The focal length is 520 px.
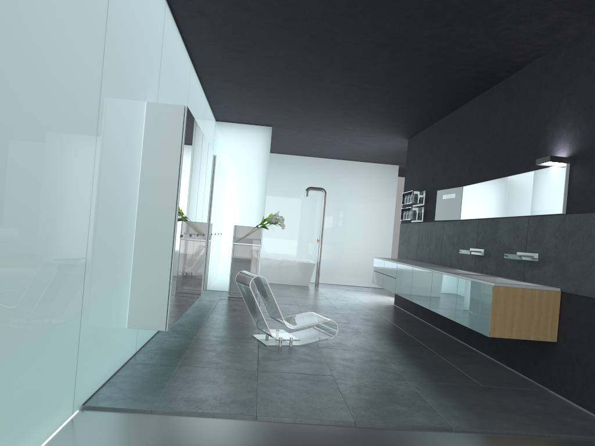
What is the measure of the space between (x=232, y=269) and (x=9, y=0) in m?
8.59

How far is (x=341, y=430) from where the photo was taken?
12.6ft

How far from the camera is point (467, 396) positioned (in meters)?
4.95

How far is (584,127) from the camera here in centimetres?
521

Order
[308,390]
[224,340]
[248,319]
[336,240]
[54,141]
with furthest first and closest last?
[336,240]
[248,319]
[224,340]
[308,390]
[54,141]

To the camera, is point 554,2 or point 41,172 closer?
point 41,172

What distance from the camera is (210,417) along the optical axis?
3.88 m

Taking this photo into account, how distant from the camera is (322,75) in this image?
7630 mm

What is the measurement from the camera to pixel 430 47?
6201mm

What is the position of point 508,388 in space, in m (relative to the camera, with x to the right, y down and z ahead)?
(2.19, 1.61, 5.36)

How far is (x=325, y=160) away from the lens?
1551 centimetres

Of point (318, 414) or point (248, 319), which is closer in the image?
point (318, 414)

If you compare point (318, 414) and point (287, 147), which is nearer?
point (318, 414)

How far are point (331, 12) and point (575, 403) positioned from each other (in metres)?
4.64

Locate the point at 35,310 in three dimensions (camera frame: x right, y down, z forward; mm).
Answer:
(-1470, 427, 2887)

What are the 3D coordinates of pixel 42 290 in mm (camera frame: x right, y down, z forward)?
(-1465, 321, 2955)

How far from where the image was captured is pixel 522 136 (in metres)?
6.48

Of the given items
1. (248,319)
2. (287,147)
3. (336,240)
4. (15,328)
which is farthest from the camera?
(336,240)

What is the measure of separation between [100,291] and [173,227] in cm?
116

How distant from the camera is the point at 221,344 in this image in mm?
6277

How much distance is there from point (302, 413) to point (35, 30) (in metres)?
3.16

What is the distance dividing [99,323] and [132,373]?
34.7 inches

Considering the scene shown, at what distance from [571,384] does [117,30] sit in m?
5.20
